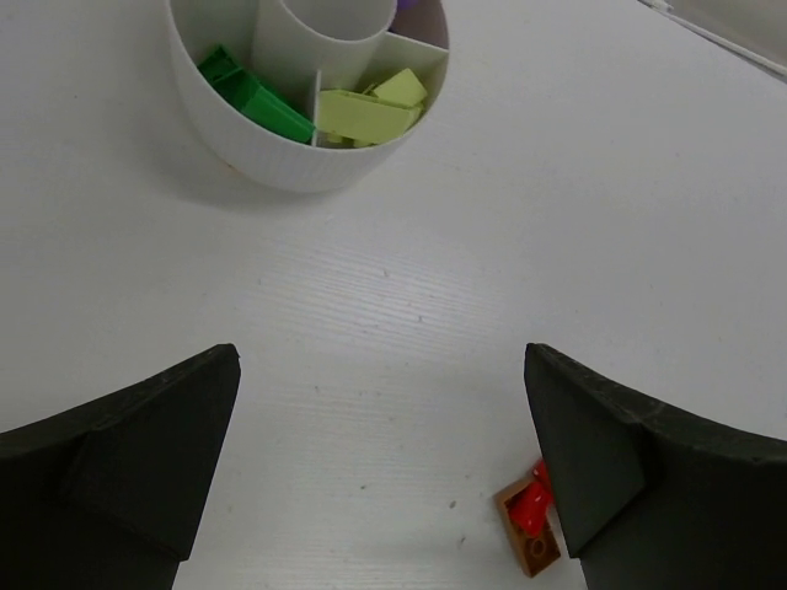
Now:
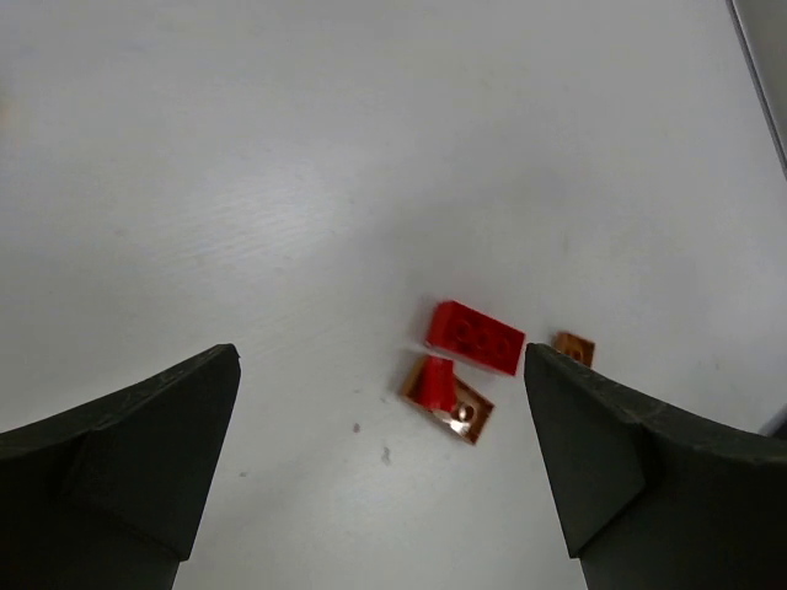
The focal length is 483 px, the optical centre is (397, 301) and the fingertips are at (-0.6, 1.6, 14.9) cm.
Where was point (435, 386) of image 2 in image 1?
[531, 508]
